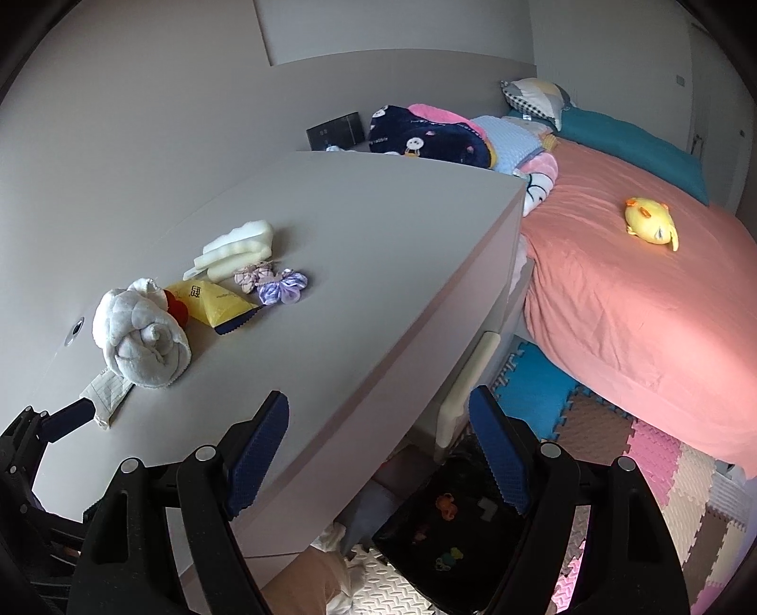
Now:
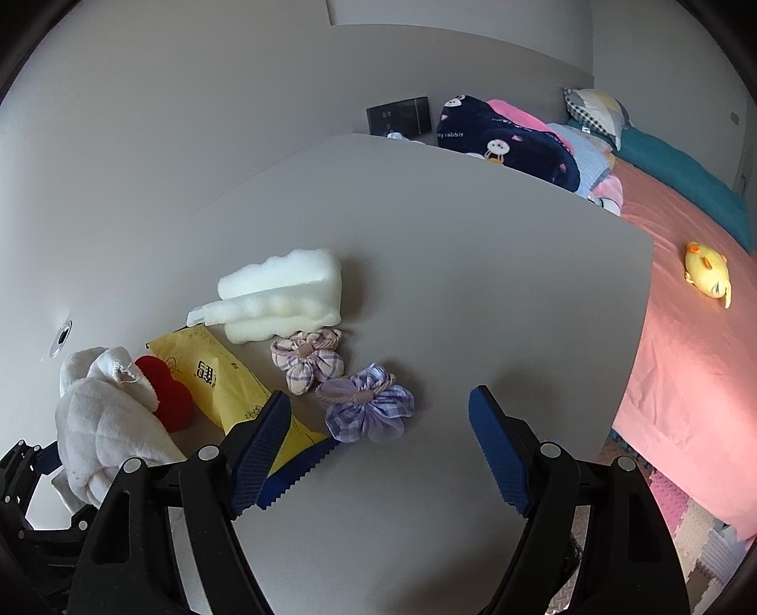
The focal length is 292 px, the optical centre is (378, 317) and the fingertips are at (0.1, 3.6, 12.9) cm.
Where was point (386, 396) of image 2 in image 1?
[290, 278]
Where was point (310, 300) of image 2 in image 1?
[254, 241]
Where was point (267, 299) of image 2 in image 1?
[230, 245]
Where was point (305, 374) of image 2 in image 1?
[251, 280]
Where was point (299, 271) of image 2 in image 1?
[249, 231]
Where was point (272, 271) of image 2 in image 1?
[234, 234]
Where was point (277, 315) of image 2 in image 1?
[236, 254]
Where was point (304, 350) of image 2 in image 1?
[251, 269]
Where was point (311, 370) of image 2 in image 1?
[254, 278]
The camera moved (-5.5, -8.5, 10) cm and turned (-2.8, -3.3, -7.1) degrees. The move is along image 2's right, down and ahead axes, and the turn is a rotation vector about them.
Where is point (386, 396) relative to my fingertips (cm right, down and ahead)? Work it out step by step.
Same point in image 1: (290, 278)
Lens distortion: small
Without the rotation = (290, 278) rotated by (2.8, 3.3, 7.1) degrees = (314, 255)
Parallax in y = 255 − 396 = -141 px
Pixels from centre = 255 − 317 = -62 px
Depth = (focal length × move down − pixels from centre × move ahead) / parallax = (292 × (-8.5) − (-62) × 10) / (-141) = (-2482 − (-620)) / (-141) = -1862 / (-141) = 13.2 cm
Right of the camera = (x − centre x) × depth / focal length = (386 − 378) × 13.2 / 292 = 0.4 cm
Down from the camera = (y − centre y) × depth / focal length = (396 − 317) × 13.2 / 292 = 3.6 cm
From the fingertips = (right, down, depth) − fingertips = (0.4, 3.6, 13.2) − (0.1, 3.6, 12.9) = (0.3, 0.0, 0.3) cm
Would the fingertips close on that exact spot? yes
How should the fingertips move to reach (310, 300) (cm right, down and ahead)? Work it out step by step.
Same point in image 1: (254, 241)
Lens distortion: too large to triangulate
Depth ≈ 14.4 cm
Right of the camera = (x − centre x) × depth / focal length = (310 − 378) × 14.4 / 292 = -3.4 cm
Down from the camera = (y − centre y) × depth / focal length = (300 − 317) × 14.4 / 292 = -0.8 cm
From the fingertips = (right, down, depth) − fingertips = (-3.4, -0.8, 14.4) − (0.1, 3.6, 12.9) = (-3.5, -4.4, 1.5) cm
Would the fingertips close on that exact spot? no
